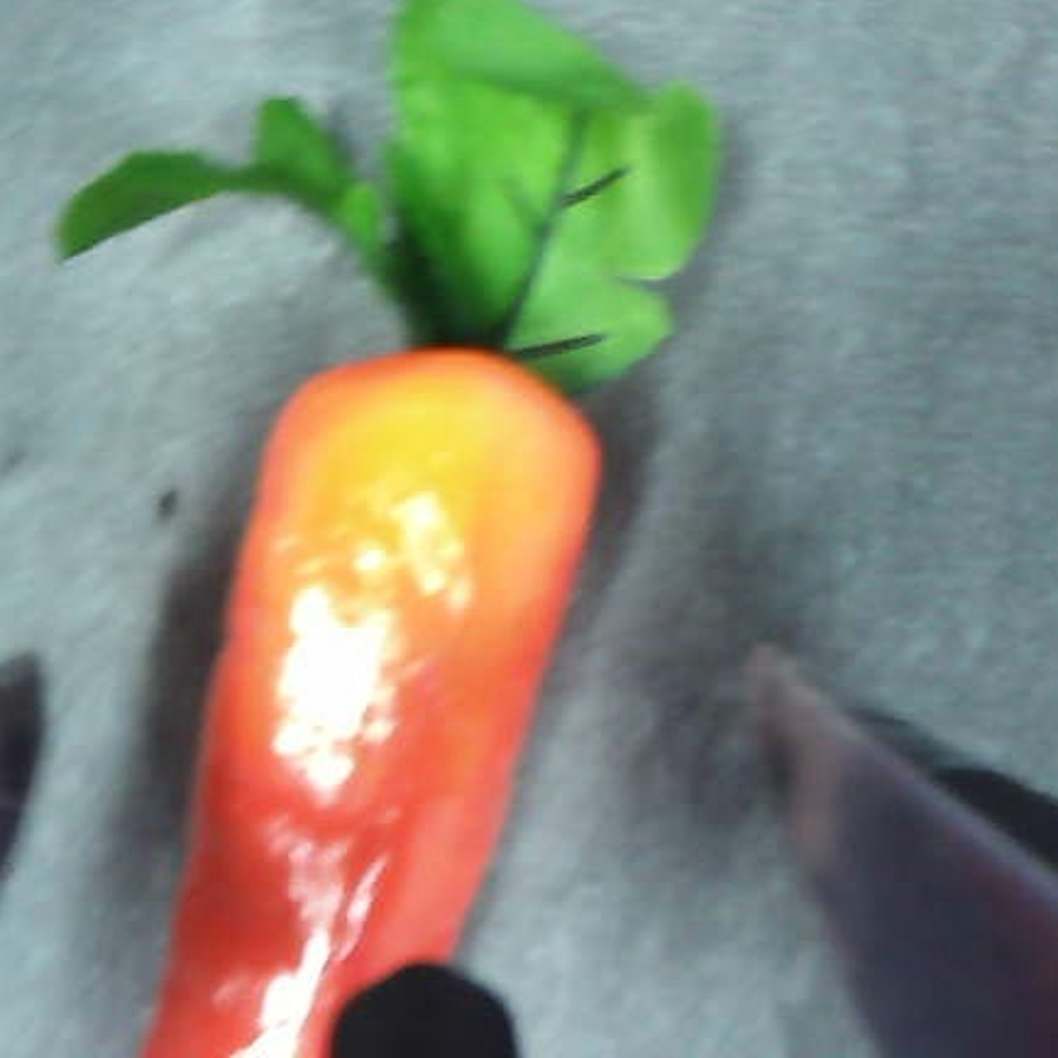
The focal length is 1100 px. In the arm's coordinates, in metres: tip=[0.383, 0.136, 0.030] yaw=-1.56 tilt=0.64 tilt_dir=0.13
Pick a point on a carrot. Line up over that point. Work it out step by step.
Carrot: at (392, 668)
Spot straight below the gripper: (404, 680)
Gap right in the image: about 0.000 m
Gap up in the image: about 0.001 m
Image right, in the arm's axes = (cos(yaw), sin(yaw)) = (cos(-1.56), sin(-1.56)) = (0.011, -1.000)
Image up, in the arm's axes = (-sin(yaw), cos(yaw)) = (1.000, 0.011)
Move = gap right * image right + gap up * image up = 0.000 * (0.011, -1.000) + 0.001 * (1.000, 0.011) = (0.001, 0.000) m
New position = tip + move = (0.383, 0.136) + (0.001, 0.000) = (0.384, 0.136) m
Length of the move = sqrt(0.001^2 + 0.000^2) = 0.001 m
Already lined up (within 0.02 m)? 0.001 < 0.02, so yes
